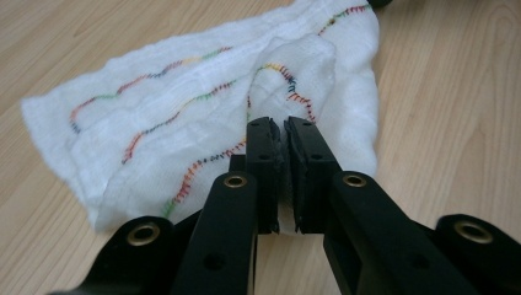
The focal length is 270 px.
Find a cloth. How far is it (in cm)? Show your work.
Position in the image: (137, 127)
Endpoints: (43, 157), (374, 78)
Size in pixels = √((374 − 43)² + (157 − 78)²) = 340 px
Actual size ≈ 21.2 cm
Depth = focal length × actual size / size in pixels = 270 × 21.2 / 340 = 16.8 cm
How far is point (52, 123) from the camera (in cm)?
17.7
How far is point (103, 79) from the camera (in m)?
0.186
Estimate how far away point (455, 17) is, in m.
0.203
